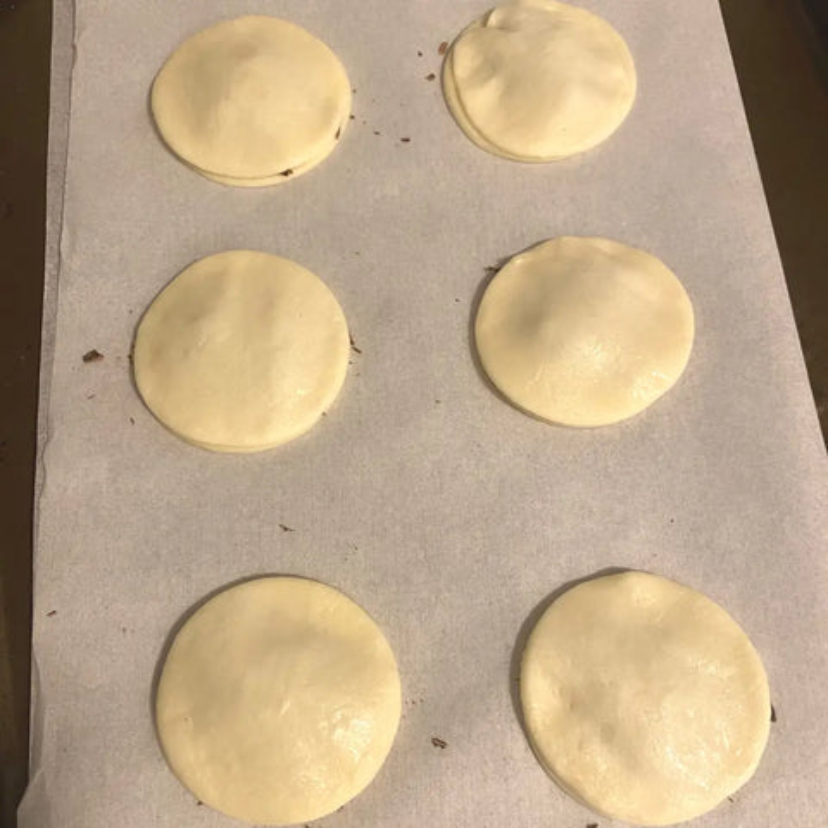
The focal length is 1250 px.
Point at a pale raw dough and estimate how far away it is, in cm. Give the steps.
Location: (583, 330)
Opposite edges: (475, 333), (692, 328)
Apparent size = √((692 − 475)² + (333 − 328)²) = 217 px
Actual size ≈ 9.3 cm
Depth = focal length × actual size / apparent size = 1250 × 9.3 / 217 = 53.6 cm
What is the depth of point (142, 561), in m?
0.510
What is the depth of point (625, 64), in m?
0.584
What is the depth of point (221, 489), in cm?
52.3
